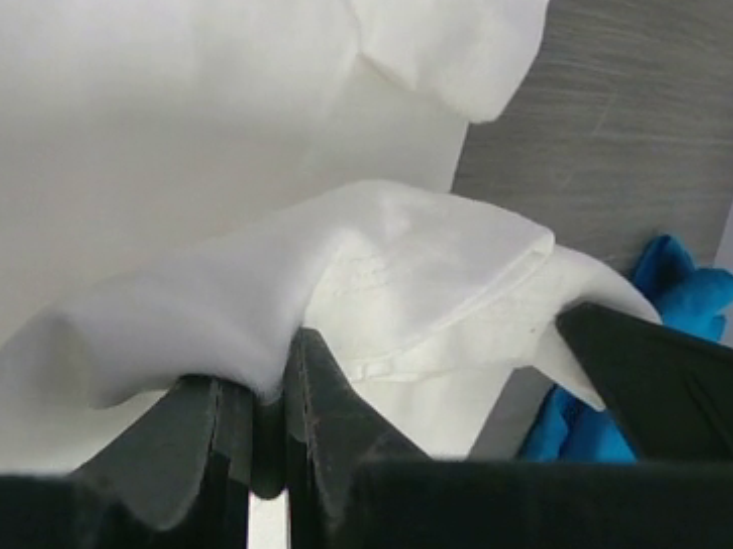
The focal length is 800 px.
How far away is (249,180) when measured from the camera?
0.226 meters

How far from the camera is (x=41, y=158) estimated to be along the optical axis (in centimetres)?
17.9

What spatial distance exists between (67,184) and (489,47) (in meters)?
0.155

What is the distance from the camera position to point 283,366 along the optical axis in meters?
0.117

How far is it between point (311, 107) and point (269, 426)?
0.453 feet

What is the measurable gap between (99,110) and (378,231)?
7.4 cm

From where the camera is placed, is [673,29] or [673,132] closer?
[673,29]

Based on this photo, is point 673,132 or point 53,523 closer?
point 53,523

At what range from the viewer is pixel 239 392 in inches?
4.19

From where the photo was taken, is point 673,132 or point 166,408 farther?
point 673,132

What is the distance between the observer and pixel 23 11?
0.162m

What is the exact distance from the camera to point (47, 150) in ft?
0.589

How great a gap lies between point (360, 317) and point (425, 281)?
1.9cm

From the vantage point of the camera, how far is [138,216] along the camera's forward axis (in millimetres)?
203

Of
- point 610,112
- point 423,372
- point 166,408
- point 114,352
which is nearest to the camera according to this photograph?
point 166,408

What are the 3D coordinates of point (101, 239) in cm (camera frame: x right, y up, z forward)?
(-6.8, 0.9, 19.8)

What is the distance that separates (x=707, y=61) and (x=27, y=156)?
0.438 meters

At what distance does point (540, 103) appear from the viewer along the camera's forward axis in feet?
1.217

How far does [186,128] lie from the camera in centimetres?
20.1

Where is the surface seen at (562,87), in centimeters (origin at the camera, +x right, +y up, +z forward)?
(9.1, 8.8, 38.0)

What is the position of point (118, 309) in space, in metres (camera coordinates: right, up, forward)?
(-0.038, -0.005, 0.119)

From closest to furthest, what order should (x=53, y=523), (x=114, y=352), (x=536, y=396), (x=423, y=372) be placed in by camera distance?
1. (x=53, y=523)
2. (x=114, y=352)
3. (x=423, y=372)
4. (x=536, y=396)
